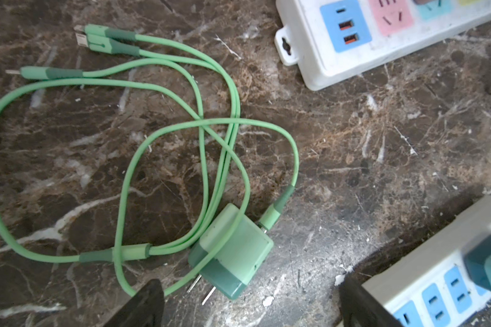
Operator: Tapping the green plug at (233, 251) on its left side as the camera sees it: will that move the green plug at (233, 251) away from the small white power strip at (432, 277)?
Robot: no
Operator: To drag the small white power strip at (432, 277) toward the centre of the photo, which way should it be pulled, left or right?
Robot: left
